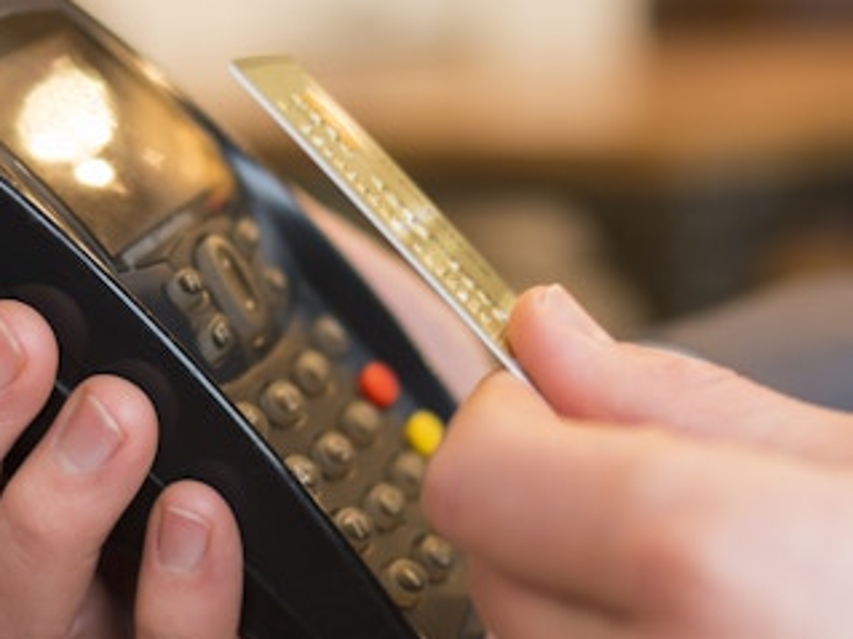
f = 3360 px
**How far off is the black card terminal seen at (x=92, y=239) from whoever took this picture?
A. 15.6 inches B. 9.8 inches C. 24.7 inches D. 39.2 inches**
C

